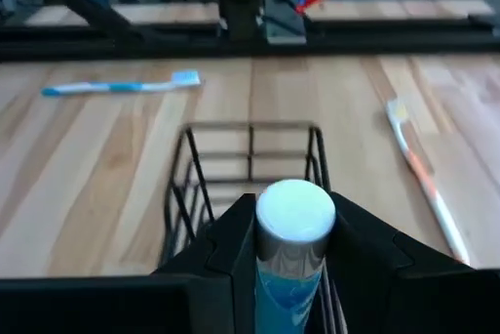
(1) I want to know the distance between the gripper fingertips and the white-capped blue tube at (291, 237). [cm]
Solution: 1.5 centimetres
